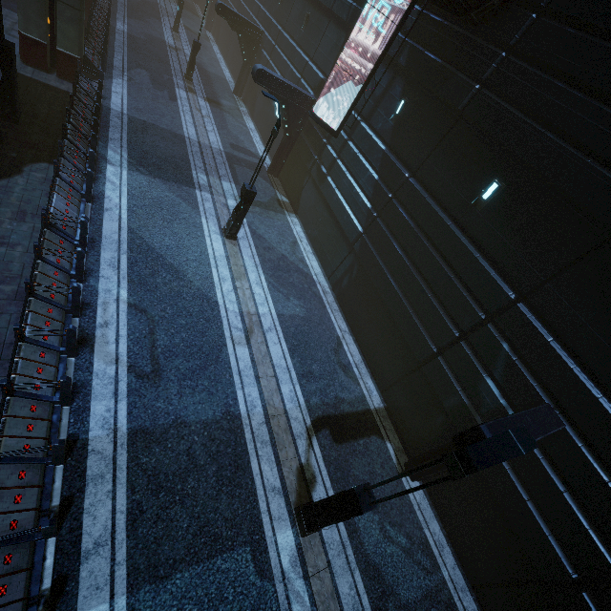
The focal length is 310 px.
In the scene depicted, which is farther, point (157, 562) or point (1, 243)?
point (1, 243)

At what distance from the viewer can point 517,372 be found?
815 cm

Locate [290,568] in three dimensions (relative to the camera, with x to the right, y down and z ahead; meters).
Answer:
(-0.34, 5.97, 6.94)

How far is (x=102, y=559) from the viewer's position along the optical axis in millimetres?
5562

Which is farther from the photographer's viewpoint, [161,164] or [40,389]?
[161,164]

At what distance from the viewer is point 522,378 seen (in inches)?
317

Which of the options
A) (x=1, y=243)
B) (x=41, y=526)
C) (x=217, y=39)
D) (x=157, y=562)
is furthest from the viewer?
(x=217, y=39)

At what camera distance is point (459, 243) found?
970cm

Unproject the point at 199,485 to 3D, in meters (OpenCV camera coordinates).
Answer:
(-2.45, 4.15, 7.04)

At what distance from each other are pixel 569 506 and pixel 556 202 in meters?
7.39

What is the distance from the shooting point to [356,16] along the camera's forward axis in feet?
48.0

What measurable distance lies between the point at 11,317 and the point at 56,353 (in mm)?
1573

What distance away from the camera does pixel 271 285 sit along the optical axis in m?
12.8

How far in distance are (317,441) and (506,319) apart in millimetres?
6474

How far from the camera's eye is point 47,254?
762cm

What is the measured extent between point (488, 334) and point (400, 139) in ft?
27.3

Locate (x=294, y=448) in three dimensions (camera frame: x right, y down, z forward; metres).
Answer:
(-0.32, 4.10, 8.77)

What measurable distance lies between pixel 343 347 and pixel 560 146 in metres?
9.03

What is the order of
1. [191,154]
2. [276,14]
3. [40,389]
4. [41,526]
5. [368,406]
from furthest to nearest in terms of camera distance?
[276,14] > [191,154] > [368,406] > [40,389] > [41,526]

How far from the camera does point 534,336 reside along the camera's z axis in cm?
791

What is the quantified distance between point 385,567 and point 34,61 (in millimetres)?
23461

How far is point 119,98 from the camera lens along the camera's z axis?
631 inches

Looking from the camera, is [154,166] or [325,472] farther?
[154,166]
